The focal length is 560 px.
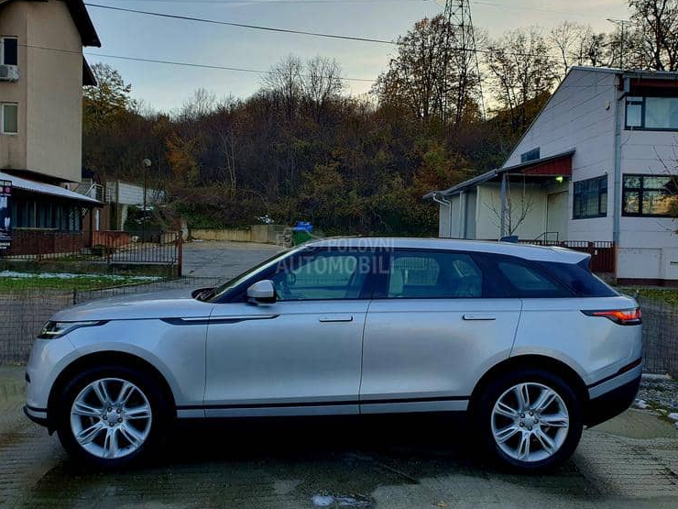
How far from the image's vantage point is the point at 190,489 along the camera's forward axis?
3.67 metres

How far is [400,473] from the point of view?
397cm

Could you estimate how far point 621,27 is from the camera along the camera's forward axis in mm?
36919

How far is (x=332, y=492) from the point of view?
3.66 meters

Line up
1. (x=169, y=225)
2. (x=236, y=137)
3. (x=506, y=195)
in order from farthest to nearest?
1. (x=236, y=137)
2. (x=169, y=225)
3. (x=506, y=195)

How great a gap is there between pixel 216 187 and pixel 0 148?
723 inches

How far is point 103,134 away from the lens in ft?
155

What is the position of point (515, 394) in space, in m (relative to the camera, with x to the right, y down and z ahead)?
(1.26, 1.00, 4.03)

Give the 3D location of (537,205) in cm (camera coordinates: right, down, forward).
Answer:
(835, -205, 2368)

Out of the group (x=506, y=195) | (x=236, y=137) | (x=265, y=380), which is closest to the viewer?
(x=265, y=380)

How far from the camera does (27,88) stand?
23.0 metres

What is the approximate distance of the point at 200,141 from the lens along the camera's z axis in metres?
44.3

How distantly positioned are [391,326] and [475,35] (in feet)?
162

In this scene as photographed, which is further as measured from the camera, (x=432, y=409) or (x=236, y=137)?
(x=236, y=137)

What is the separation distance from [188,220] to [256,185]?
625 cm

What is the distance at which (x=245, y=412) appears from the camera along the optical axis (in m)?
3.90

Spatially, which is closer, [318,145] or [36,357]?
[36,357]

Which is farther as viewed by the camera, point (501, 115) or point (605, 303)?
point (501, 115)

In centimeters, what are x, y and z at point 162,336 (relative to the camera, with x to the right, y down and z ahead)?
(-123, 57, 390)

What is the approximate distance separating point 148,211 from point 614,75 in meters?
28.7

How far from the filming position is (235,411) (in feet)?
12.8

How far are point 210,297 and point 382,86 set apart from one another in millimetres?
45505

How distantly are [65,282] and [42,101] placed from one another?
1413 centimetres
